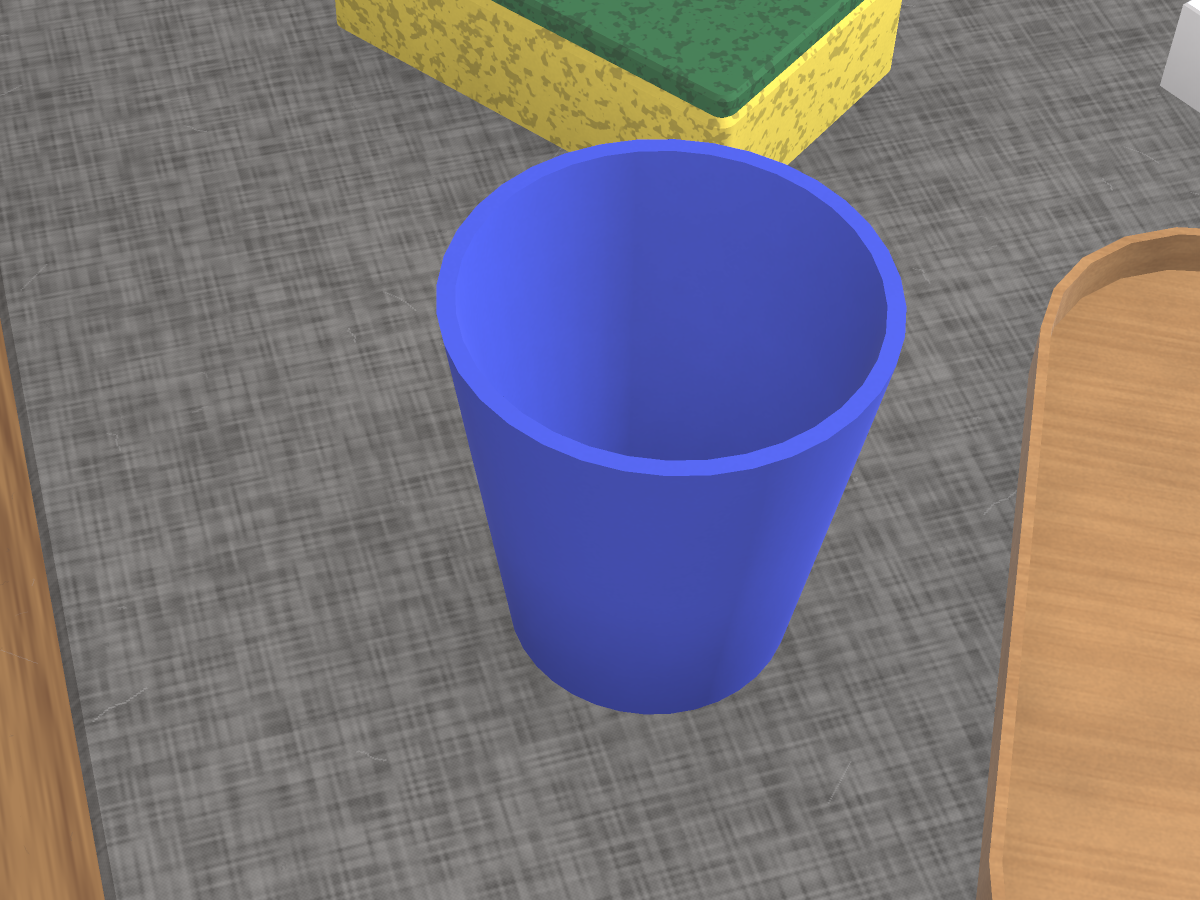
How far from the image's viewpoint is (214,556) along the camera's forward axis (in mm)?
406

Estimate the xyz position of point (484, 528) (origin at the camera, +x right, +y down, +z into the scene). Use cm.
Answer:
(-2.2, 1.5, 41.2)

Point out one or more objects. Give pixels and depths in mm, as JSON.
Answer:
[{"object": "cup", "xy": [668, 363], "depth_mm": 394}]

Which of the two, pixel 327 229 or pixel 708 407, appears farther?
pixel 327 229

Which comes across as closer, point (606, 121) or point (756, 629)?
point (756, 629)

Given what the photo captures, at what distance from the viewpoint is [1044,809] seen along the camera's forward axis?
372mm

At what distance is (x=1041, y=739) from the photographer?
1.250ft

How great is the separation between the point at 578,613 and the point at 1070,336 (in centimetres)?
14.0

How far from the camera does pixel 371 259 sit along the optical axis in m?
0.458

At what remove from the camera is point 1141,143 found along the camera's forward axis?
48.9 cm

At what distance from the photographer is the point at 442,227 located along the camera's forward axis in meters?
0.465

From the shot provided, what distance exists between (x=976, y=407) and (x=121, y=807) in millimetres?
184

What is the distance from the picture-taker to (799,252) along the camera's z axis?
0.367 metres

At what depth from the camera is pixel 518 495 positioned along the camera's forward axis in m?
0.341

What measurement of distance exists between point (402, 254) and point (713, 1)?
85 millimetres

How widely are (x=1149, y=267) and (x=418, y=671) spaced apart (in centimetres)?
18.0

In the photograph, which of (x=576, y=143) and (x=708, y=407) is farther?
(x=576, y=143)

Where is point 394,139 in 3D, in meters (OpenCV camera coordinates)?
(-0.046, -0.069, 0.483)
